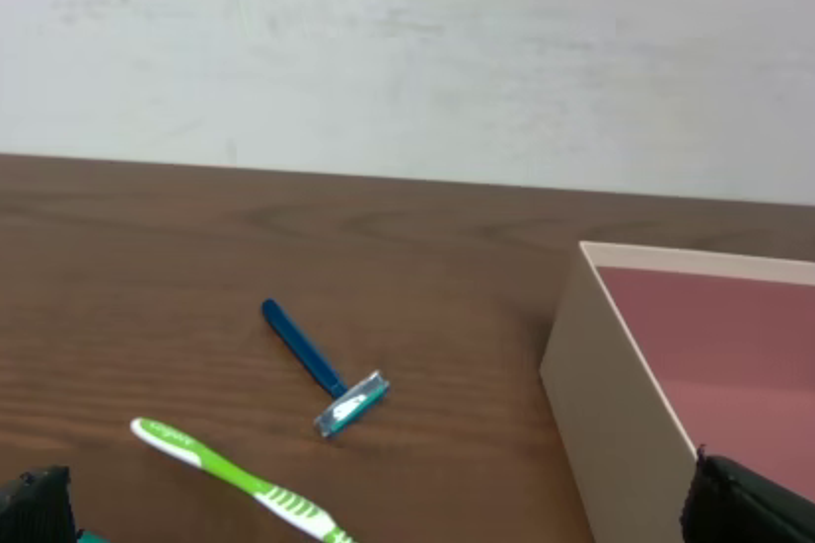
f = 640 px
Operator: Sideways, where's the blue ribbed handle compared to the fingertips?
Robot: 44 millimetres to the left.
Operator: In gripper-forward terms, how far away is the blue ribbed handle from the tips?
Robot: 253 millimetres.
